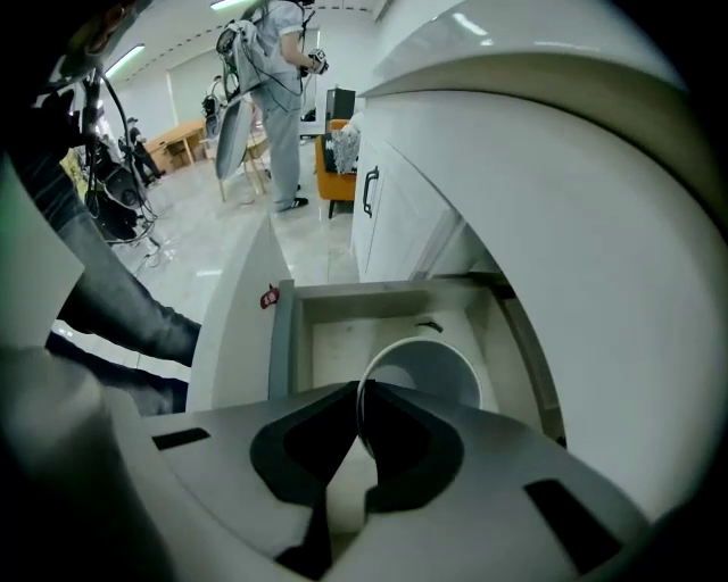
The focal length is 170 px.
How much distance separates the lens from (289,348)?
0.408 feet

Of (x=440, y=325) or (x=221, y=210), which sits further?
(x=221, y=210)

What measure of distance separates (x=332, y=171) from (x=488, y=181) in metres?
1.088

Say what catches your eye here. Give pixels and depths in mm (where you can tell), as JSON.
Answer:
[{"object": "open drawer", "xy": [341, 335], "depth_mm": 198}, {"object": "white paper cup", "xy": [425, 365]}]

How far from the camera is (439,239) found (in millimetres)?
163

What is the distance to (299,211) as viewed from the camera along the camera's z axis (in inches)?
47.64

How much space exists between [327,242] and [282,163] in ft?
2.153

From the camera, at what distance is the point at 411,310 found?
8.19 inches

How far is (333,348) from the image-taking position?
19.0cm

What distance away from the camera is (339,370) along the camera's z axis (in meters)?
0.178

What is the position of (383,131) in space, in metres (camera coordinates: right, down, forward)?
(0.039, -0.324, 0.272)

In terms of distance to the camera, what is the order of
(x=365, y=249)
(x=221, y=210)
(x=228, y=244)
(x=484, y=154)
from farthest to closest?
(x=221, y=210) → (x=228, y=244) → (x=365, y=249) → (x=484, y=154)

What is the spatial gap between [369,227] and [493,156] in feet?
1.409

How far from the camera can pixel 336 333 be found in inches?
7.82

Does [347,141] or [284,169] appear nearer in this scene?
[347,141]

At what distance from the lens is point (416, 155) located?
0.172 metres

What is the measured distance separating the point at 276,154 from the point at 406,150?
3.882 ft

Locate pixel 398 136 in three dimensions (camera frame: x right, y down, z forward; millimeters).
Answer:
(53, -240, 212)
